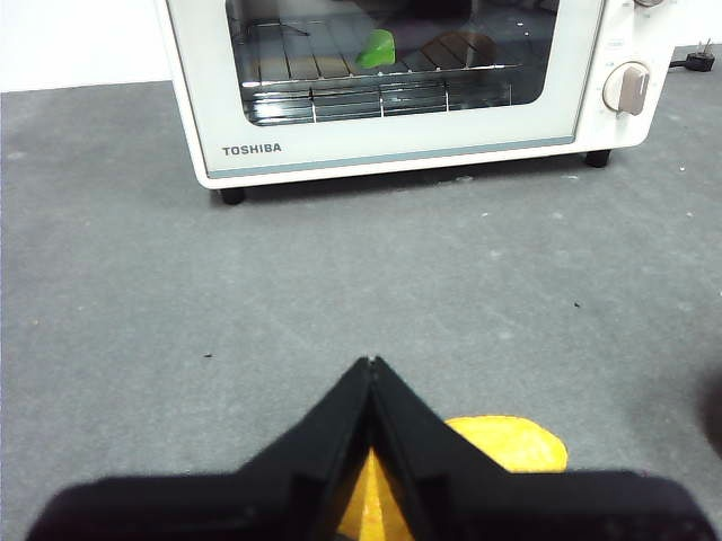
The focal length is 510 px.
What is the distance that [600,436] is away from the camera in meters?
0.242

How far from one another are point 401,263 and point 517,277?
7.8cm

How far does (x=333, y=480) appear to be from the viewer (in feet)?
0.257

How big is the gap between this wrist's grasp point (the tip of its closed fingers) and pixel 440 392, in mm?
149

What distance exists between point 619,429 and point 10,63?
786mm

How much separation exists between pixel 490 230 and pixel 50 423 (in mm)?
298

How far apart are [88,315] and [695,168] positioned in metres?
0.495

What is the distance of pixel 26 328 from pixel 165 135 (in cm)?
29.1

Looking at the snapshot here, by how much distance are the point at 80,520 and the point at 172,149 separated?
512mm

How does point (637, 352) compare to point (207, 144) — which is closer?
point (637, 352)

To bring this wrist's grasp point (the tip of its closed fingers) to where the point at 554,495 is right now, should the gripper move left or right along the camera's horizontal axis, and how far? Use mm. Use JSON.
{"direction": "right", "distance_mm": 18}

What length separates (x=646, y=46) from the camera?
375mm

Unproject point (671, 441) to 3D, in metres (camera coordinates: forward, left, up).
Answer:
(0.239, -0.140, -0.079)

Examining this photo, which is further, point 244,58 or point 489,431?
point 244,58

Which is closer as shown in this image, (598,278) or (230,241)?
(598,278)

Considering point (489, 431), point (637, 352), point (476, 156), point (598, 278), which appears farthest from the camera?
point (476, 156)

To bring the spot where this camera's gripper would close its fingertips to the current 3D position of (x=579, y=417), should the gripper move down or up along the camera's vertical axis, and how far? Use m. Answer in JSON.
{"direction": "down", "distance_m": 0.042}

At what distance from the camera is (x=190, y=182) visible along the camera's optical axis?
1.494 ft

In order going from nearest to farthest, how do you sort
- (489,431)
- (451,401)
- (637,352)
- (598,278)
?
1. (489,431)
2. (451,401)
3. (637,352)
4. (598,278)

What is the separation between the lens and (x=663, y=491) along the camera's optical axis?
0.176ft

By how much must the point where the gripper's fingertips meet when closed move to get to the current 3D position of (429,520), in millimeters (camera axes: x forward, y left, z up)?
(-60, -6, -1)

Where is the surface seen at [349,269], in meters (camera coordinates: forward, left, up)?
(0.348, 0.014, 0.001)

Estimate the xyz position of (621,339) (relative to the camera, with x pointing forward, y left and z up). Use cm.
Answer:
(29.1, -14.2, -3.9)

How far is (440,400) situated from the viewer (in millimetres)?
260

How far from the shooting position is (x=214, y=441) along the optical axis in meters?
0.245

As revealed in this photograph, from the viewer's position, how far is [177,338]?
0.984 feet

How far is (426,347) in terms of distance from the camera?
28.9cm
